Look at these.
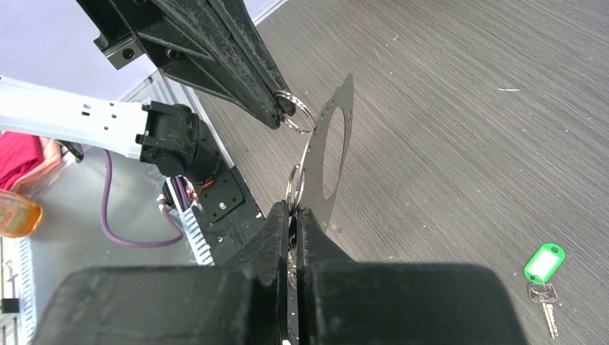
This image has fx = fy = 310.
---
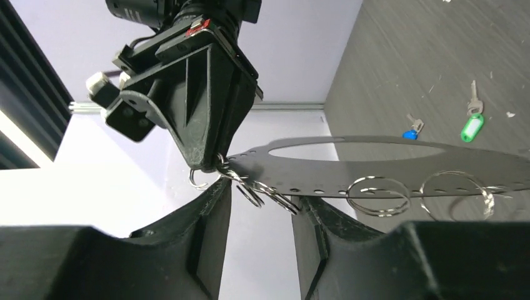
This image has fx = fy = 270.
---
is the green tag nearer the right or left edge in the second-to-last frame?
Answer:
Right
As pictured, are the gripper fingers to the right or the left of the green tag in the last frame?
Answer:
Left
